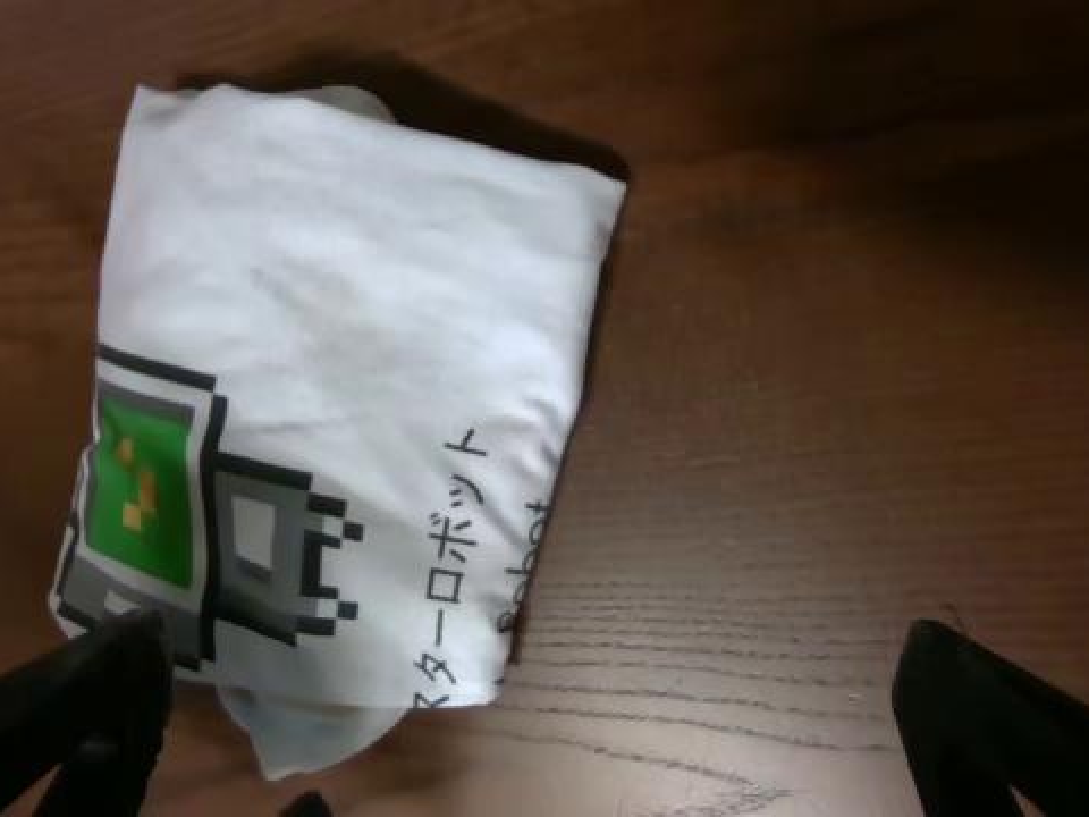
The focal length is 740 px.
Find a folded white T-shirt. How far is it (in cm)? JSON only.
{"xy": [361, 341], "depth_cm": 23.5}
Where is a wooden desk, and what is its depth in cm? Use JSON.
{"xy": [904, 341], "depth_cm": 21.6}
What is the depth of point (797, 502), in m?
0.23
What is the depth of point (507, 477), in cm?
23.8
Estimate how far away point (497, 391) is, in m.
0.23
